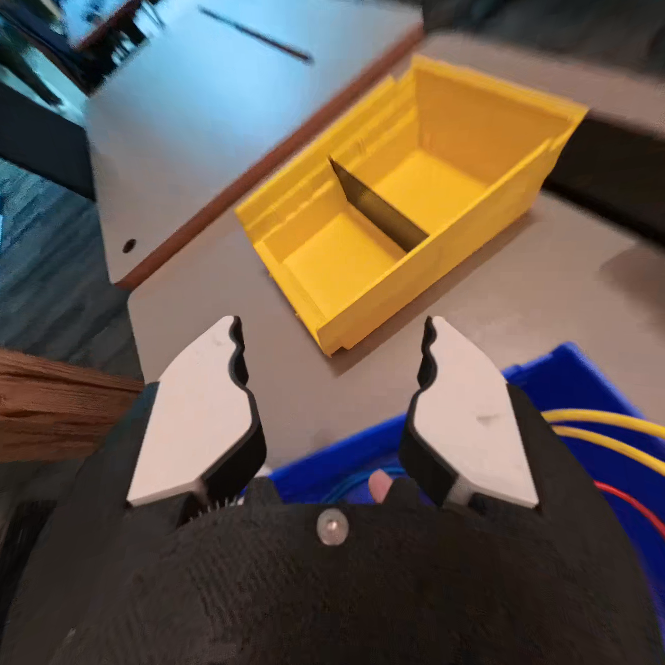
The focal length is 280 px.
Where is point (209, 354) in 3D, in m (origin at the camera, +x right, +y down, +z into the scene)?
(-0.043, 0.008, 0.098)

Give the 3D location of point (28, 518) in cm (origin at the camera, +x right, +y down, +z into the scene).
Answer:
(-18.0, 11.0, 16.5)

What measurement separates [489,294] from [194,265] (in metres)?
0.474

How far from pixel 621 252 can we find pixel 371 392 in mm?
278

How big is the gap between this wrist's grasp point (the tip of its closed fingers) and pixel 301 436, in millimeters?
219

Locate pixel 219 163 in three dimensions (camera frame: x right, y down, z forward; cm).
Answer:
(-22.7, -33.9, 56.0)

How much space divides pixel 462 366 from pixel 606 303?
0.270 metres

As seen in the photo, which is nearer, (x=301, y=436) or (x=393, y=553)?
(x=393, y=553)

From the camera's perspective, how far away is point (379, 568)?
0.148 ft

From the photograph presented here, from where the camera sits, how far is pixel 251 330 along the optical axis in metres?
0.404

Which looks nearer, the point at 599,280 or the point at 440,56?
the point at 599,280

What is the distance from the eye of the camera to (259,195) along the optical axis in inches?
13.54

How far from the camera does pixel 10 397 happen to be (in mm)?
573

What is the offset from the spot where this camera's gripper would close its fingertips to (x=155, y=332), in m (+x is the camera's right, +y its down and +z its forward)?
(-0.305, 0.008, 0.335)

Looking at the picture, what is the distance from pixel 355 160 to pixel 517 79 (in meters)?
0.263

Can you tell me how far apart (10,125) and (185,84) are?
19.45 inches

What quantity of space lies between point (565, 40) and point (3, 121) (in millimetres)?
2209

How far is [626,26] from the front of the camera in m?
1.207

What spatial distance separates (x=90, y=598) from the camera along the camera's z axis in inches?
1.76

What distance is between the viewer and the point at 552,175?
32.1 centimetres

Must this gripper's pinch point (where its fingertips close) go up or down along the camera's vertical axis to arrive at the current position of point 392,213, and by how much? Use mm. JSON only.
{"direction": "up", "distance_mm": 121}

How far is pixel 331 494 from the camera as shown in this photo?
0.276 metres

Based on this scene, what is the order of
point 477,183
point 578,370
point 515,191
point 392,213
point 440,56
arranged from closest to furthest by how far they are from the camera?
point 578,370
point 515,191
point 392,213
point 477,183
point 440,56

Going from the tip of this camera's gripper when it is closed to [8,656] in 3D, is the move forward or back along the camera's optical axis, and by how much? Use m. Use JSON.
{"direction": "back", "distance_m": 0.105}

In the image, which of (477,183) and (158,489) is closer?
(158,489)

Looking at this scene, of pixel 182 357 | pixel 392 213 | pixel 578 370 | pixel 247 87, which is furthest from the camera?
pixel 247 87

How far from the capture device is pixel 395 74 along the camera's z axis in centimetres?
50.0
